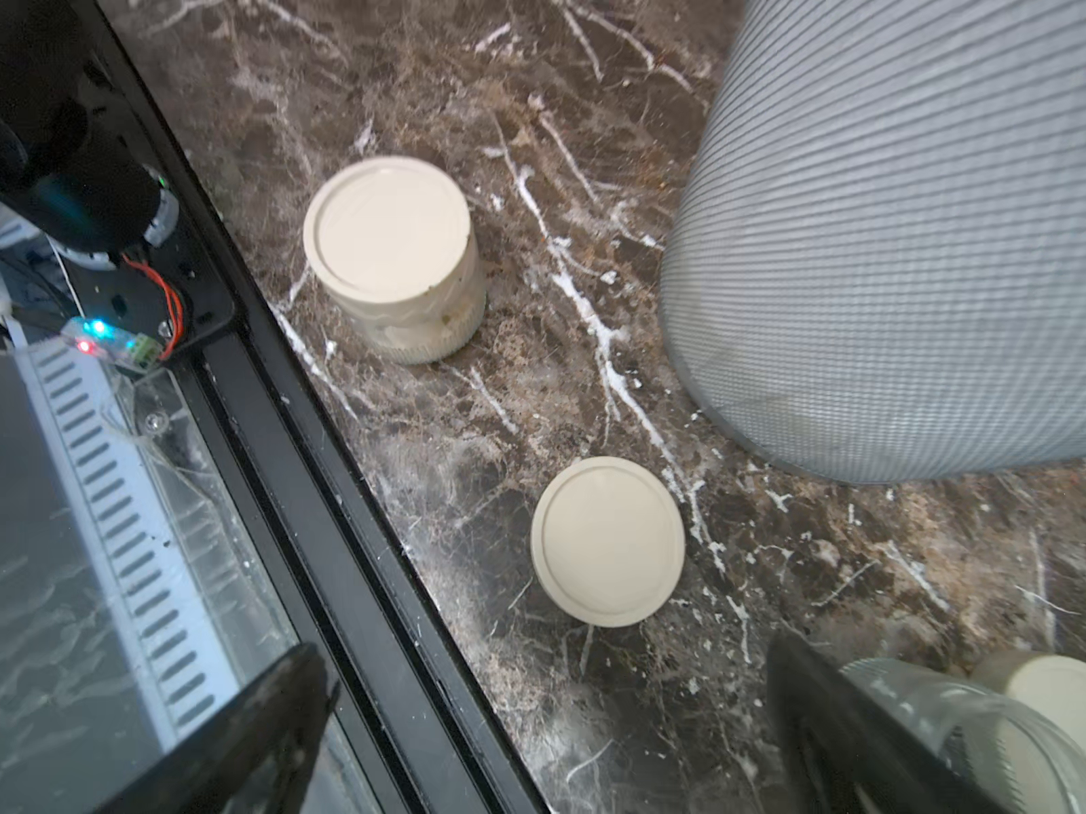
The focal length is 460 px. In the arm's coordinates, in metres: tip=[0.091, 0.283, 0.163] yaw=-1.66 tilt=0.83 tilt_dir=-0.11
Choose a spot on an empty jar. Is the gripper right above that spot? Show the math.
Empty jar: at (941, 718)
Where the gripper would land: (541, 621)
Error right in the image ~ 0.158 m
Error up in the image ~ -0.029 m
Image right, in the arm's axes = (cos(yaw), sin(yaw)) = (cos(-1.66), sin(-1.66)) = (-0.089, -0.996)
Image up, in the arm's axes = (-sin(yaw), cos(yaw)) = (0.996, -0.089)
Move = error right * image right + error up * image up = 0.158 * (-0.089, -0.996) + (-0.029) * (0.996, -0.089) = (-0.043, -0.155) m
Goal = tip + move = (0.091, 0.283) + (-0.043, -0.155) = (0.048, 0.128) m
Distance to move = sqrt((-0.043)**2 + (-0.155)**2) = 0.161 m
Lined up (within 0.02 m)? 0.161 >= 0.02, so no
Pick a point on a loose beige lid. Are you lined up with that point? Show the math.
Loose beige lid: at (606, 538)
Where the gripper would land: (541, 621)
Error right in the image ~ 0.032 m
Error up in the image ~ 0.038 m
Image right, in the arm's axes = (cos(yaw), sin(yaw)) = (cos(-1.66), sin(-1.66)) = (-0.089, -0.996)
Image up, in the arm's axes = (-sin(yaw), cos(yaw)) = (0.996, -0.089)
Move = error right * image right + error up * image up = 0.032 * (-0.089, -0.996) + 0.038 * (0.996, -0.089) = (0.035, -0.035) m
Goal = tip + move = (0.091, 0.283) + (0.035, -0.035) = (0.126, 0.248) m
Distance to move = sqrt(0.035**2 + (-0.035)**2) = 0.049 m
Lined up (within 0.02 m)? 0.049 >= 0.02, so no
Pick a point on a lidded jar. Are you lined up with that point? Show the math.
Lidded jar: at (391, 239)
Where the gripper would land: (541, 621)
Error right in the image ~ -0.075 m
Error up in the image ~ 0.158 m
Image right, in the arm's axes = (cos(yaw), sin(yaw)) = (cos(-1.66), sin(-1.66)) = (-0.089, -0.996)
Image up, in the arm's axes = (-sin(yaw), cos(yaw)) = (0.996, -0.089)
Move = error right * image right + error up * image up = -0.075 * (-0.089, -0.996) + 0.158 * (0.996, -0.089) = (0.164, 0.061) m
Goal = tip + move = (0.091, 0.283) + (0.164, 0.061) = (0.255, 0.344) m
Distance to move = sqrt(0.164**2 + 0.061**2) = 0.175 m
Lined up (within 0.02 m)? 0.175 >= 0.02, so no
